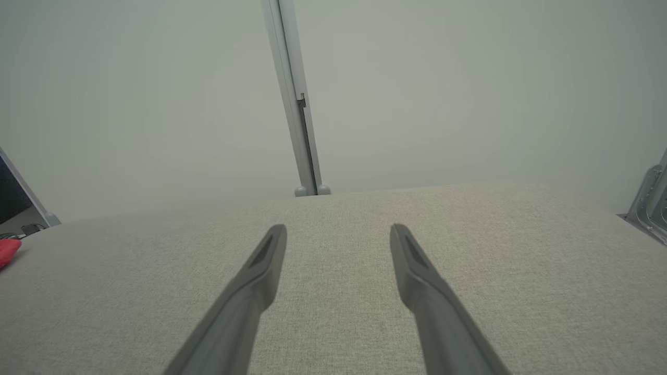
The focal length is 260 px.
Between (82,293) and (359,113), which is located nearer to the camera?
(82,293)

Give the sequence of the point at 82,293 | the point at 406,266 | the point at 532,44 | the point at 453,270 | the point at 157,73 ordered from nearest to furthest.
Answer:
1. the point at 406,266
2. the point at 453,270
3. the point at 82,293
4. the point at 532,44
5. the point at 157,73

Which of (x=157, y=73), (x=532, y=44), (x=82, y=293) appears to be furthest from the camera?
(x=157, y=73)

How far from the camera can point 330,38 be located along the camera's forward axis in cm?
59.4

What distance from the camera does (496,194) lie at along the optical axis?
394 millimetres

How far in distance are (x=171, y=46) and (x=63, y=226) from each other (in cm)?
48.1

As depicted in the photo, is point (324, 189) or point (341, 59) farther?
point (324, 189)

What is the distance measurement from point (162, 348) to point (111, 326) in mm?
75

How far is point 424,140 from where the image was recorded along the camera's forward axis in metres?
0.70

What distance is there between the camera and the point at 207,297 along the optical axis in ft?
0.87

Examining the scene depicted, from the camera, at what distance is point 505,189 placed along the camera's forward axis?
40.5 centimetres

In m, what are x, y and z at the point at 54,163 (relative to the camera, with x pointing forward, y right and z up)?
(0.812, -0.919, 0.151)

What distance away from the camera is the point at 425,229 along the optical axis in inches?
12.78

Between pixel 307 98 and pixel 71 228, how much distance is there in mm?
584

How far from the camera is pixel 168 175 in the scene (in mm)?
813

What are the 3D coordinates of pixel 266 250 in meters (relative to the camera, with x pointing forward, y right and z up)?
(0.089, -0.023, -0.014)

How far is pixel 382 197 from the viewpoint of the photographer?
42.7 centimetres

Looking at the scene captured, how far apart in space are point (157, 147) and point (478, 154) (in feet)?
3.07

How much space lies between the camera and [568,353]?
0.18 meters

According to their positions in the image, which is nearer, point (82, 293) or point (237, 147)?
point (82, 293)

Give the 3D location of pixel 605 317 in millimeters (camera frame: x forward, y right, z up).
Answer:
(198, 223, -88)

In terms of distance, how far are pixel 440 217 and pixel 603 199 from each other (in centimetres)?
77.5

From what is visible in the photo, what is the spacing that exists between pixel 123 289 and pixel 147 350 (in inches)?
4.34
